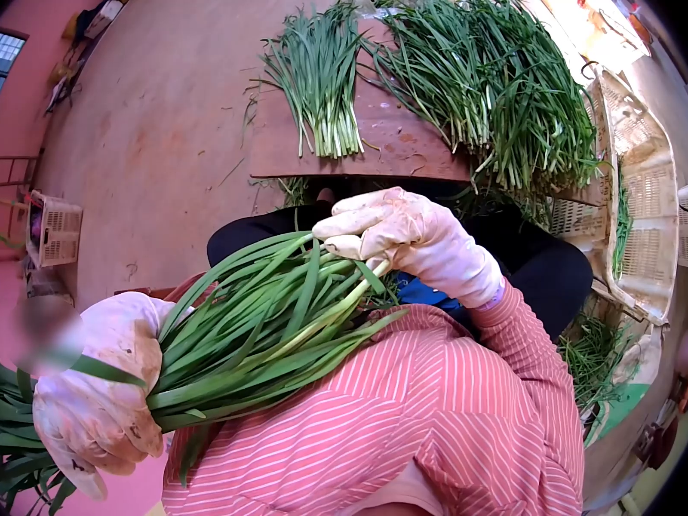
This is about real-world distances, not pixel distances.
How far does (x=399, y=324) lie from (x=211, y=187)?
0.893m

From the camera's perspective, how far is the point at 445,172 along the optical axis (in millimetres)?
433

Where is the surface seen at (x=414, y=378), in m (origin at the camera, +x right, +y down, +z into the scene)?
(0.061, 0.101, 0.200)

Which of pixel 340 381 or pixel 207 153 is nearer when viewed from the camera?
pixel 340 381

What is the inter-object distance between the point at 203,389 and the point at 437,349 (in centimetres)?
20.3

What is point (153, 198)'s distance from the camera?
978mm

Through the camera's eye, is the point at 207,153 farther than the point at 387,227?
Yes

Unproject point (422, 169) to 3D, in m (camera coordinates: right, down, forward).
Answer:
(0.140, -0.156, 0.436)

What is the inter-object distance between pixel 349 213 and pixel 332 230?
0.022 metres

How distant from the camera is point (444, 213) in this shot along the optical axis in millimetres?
211

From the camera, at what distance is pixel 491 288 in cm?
22.0

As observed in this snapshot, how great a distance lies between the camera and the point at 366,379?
0.208 m

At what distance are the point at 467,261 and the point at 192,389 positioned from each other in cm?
22.3

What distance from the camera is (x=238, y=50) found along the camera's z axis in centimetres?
88.6

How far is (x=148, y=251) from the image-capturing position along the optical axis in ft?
3.282

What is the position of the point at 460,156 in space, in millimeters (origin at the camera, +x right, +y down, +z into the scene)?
(214, -182, 419)

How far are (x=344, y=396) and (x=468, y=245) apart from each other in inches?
6.46

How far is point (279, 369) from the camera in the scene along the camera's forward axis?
0.156 meters

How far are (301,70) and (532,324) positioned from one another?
576mm

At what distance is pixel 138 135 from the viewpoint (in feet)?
3.347
